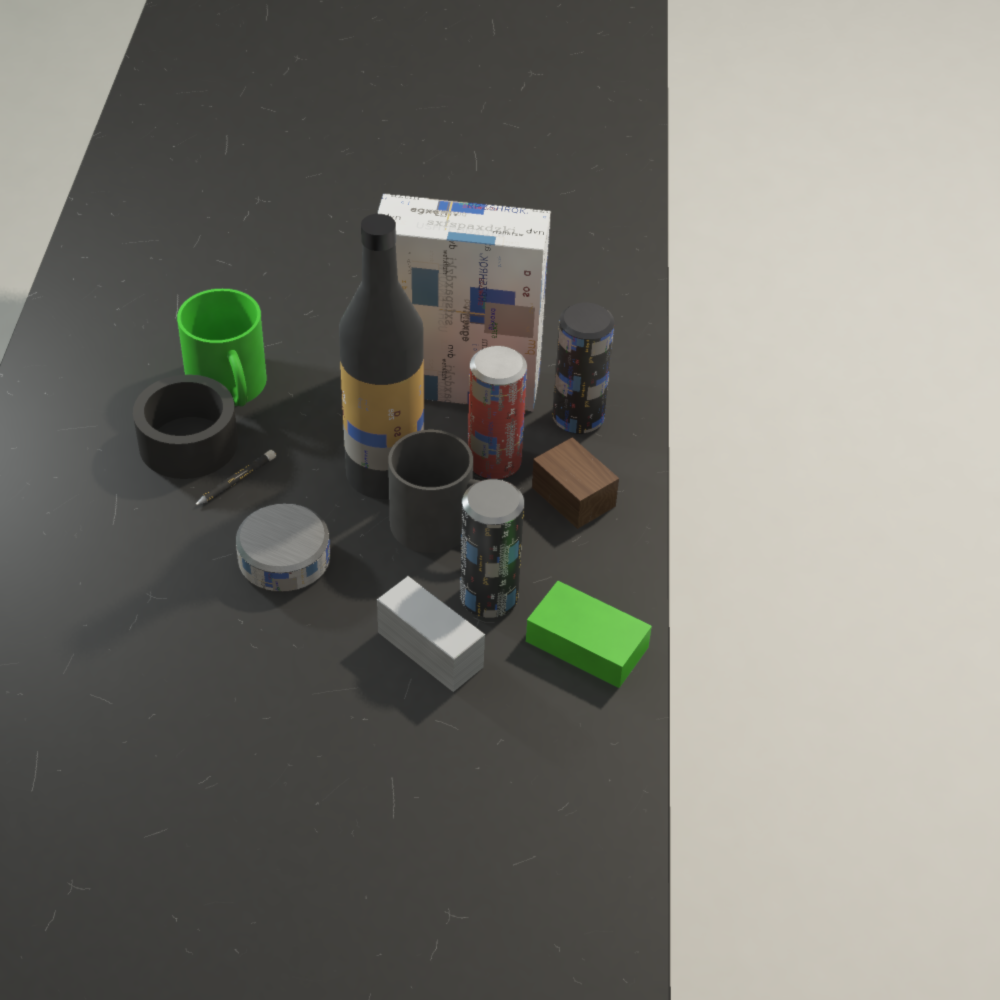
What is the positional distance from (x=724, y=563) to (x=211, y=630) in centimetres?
126.6

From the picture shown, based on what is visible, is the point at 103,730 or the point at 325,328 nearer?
the point at 103,730

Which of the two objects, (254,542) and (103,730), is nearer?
(103,730)

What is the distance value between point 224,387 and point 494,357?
0.919 ft

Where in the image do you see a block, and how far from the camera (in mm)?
(430,633), 1460 mm

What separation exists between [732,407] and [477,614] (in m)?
1.43

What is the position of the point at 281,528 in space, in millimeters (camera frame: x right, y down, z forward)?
(-201, 26, 1554)

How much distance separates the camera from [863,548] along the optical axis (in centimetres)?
265.6

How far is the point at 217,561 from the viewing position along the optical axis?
157.1 centimetres

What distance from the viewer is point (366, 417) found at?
5.102 feet

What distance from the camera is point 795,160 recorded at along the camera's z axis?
336.4cm

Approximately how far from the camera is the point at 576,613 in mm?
1502

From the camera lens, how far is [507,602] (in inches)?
59.90

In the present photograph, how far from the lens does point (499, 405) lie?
157.6 centimetres

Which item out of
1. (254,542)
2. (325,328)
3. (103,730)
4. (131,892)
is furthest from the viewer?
(325,328)

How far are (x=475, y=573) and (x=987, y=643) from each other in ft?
4.25

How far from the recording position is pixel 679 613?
2.55 m

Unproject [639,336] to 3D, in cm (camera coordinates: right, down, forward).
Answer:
(14.9, -17.5, 180.7)
